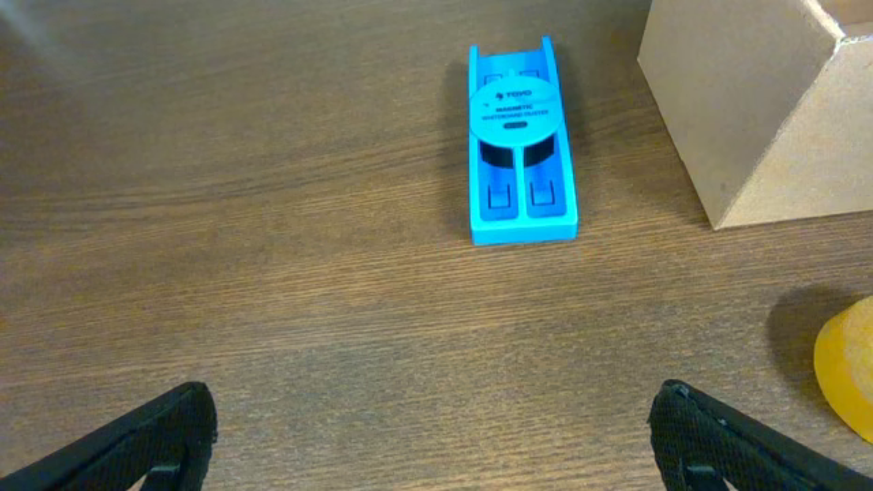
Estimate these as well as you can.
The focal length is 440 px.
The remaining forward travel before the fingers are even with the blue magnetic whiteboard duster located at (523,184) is 14.3 centimetres.
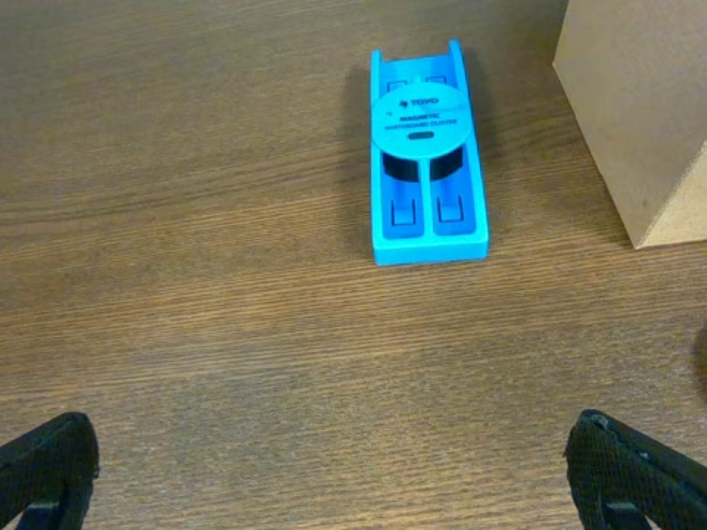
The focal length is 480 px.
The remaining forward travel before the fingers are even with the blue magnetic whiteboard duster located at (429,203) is 14.1 centimetres.
